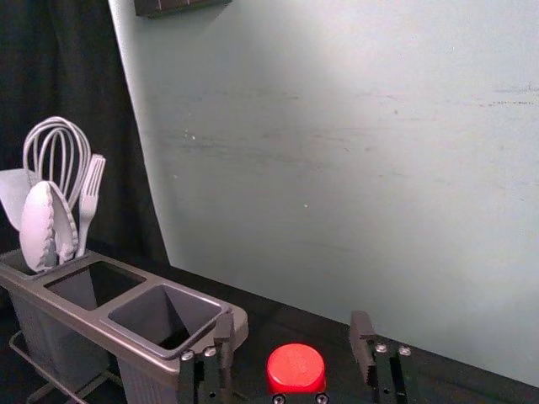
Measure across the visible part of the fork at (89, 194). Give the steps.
Actual size ≈ 8.7 cm
Edges: (78, 257), (97, 154)
Apparent size = √((97 - 78)² + (257 - 154)²) = 105 px
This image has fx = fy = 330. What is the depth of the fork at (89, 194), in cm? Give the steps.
Distance = focal length × actual size / apparent size = 330 × 8.7 / 105 = 27.3 cm
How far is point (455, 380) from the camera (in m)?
0.340
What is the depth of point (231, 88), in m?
0.756
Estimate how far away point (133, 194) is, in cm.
88.9
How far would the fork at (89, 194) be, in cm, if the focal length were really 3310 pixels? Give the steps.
Distance = focal length × actual size / apparent size = 3310 × 8.7 / 105 = 274.3 cm
